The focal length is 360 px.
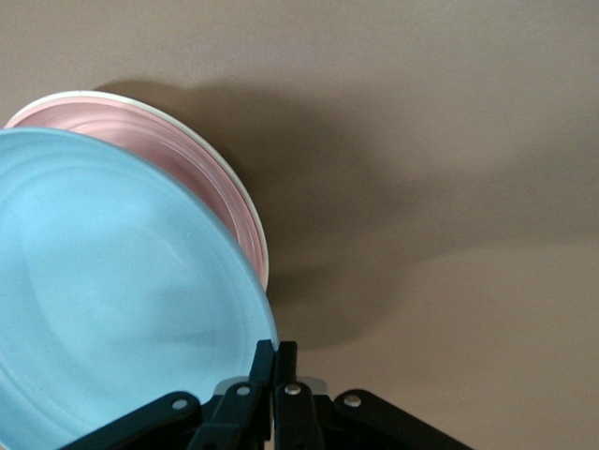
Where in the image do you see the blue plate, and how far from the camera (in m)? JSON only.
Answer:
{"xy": [123, 301], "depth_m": 0.189}

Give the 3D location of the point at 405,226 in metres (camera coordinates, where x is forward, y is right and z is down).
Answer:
(0.223, 0.064, 0.000)

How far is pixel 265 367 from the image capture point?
0.440 feet

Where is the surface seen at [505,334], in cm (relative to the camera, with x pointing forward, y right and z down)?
(23.9, 13.6, 7.2)

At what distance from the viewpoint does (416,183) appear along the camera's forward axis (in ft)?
0.690

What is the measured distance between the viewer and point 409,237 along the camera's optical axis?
0.226 metres

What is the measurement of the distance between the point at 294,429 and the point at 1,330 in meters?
0.194

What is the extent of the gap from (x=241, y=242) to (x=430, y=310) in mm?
135

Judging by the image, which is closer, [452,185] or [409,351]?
[452,185]

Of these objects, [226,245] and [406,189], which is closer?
[226,245]

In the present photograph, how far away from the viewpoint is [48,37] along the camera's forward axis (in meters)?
0.212

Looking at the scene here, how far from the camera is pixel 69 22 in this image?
0.674 feet

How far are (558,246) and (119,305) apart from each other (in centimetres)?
24.7

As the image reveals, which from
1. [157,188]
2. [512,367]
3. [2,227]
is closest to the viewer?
[157,188]

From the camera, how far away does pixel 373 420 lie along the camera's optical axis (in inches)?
3.91

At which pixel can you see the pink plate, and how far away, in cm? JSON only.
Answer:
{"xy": [186, 155], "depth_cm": 20.3}

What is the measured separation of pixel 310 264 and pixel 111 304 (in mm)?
121

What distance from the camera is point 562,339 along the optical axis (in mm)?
232

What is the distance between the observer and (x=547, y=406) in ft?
0.839
